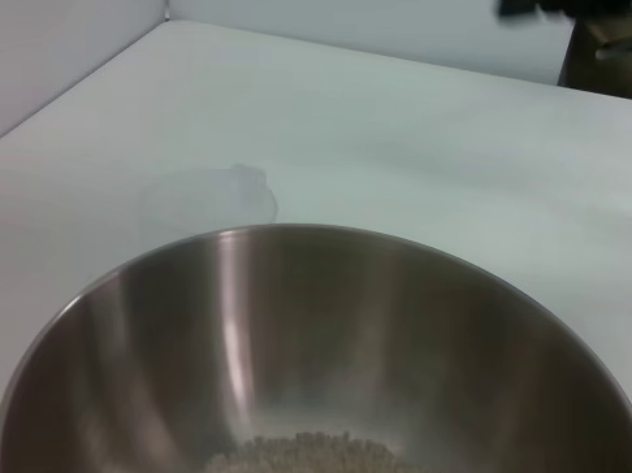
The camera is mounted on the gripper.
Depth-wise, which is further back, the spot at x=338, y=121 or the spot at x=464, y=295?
spot at x=338, y=121

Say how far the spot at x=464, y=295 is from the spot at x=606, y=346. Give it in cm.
13.5

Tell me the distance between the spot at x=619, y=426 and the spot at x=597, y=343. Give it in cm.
16.2

